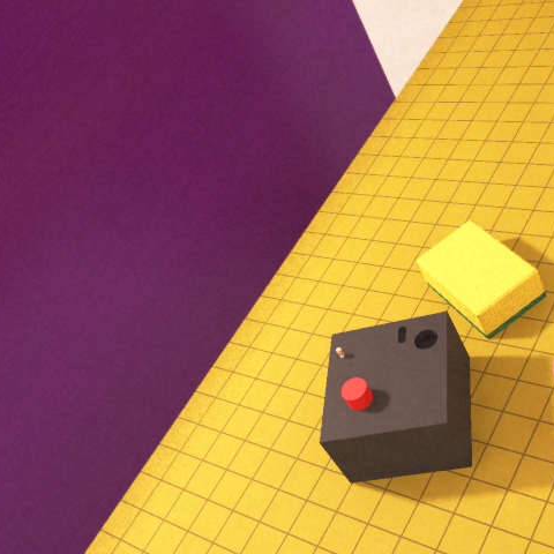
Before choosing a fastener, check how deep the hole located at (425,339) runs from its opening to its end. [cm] 1.2
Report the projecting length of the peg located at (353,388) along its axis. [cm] 1.5
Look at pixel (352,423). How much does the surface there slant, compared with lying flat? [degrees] 0
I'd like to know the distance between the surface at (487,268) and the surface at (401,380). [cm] 15.5
